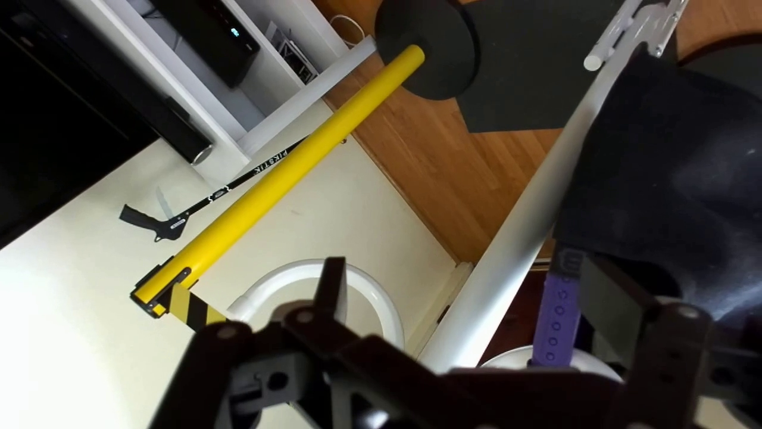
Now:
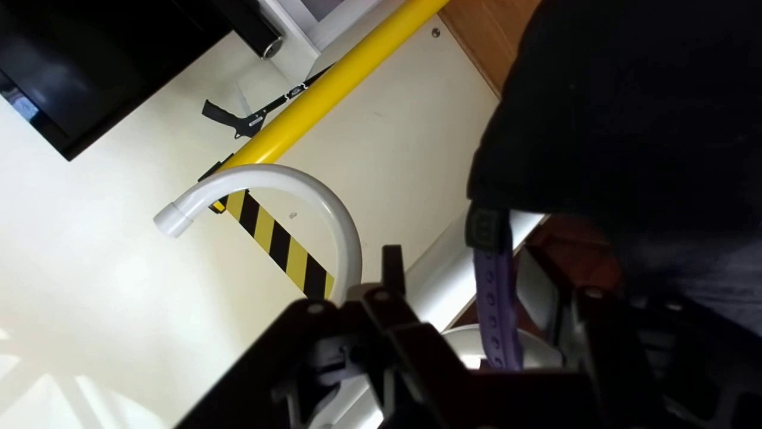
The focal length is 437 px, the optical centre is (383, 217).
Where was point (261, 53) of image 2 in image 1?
[190, 160]
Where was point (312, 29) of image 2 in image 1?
[243, 138]
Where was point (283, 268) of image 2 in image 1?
hidden
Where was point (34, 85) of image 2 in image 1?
out of view
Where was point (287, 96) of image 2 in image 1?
[210, 199]
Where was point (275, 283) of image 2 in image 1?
hidden
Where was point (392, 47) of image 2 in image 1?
[322, 154]
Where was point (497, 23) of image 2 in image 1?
[397, 132]
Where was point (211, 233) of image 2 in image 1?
[119, 347]
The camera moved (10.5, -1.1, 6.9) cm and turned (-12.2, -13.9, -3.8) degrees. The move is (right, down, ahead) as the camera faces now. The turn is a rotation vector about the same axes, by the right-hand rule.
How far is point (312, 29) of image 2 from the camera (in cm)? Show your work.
Match in image 1: (243, 138)
Lens distortion: small
Corrected for the turn = (243, 138) rotated by (12.2, 13.9, 3.8) degrees = (357, 36)
Shift in x = 357 - 312 = 45 px
Pixels from centre = 357 - 383 = -26 px
Depth = (focal length * move right - pixels from centre * move ahead) / shift = (437 * 10.5 - (-26) * 6.9) / 45 = (4588.5 - (-179.4)) / 45 = 4767.9 / 45 = 106.0 cm
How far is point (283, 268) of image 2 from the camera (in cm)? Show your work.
Match in image 1: hidden, so can't triangulate
Depth ≈ 70.3 cm
